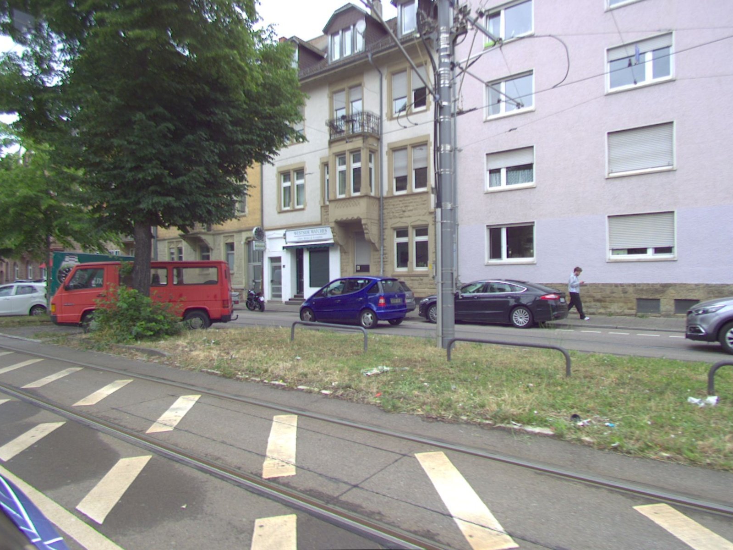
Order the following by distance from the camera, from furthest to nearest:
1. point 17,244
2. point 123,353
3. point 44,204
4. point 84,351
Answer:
point 17,244
point 44,204
point 84,351
point 123,353

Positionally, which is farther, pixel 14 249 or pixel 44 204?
pixel 14 249

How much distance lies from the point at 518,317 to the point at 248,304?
565 inches

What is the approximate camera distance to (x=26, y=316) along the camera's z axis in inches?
752

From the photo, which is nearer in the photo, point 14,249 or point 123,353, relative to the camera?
point 123,353

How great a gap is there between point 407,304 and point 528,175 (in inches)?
325

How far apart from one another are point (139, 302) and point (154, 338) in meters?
0.88

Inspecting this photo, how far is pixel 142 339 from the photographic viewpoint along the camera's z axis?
33.0 feet

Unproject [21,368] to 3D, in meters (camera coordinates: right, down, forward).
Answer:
(-6.02, 1.60, 8.16)

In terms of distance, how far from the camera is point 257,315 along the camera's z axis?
20.9 metres

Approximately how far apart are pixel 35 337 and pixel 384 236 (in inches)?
543

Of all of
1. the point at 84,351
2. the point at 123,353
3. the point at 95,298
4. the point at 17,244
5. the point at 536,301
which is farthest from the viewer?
the point at 17,244

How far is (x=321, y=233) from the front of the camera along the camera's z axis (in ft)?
78.8

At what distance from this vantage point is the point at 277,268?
27.4m

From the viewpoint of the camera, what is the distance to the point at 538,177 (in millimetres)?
17325

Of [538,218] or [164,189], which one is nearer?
[164,189]

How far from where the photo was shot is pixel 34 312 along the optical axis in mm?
19135

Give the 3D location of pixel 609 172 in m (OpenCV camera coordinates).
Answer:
(8.60, -3.54, 15.93)

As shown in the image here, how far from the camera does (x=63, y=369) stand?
26.6ft

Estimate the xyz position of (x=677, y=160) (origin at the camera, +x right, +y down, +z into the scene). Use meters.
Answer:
(10.15, -3.62, 14.65)

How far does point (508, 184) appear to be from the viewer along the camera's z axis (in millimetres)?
18301

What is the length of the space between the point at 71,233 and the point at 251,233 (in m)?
11.5

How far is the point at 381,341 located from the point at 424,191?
12192 millimetres
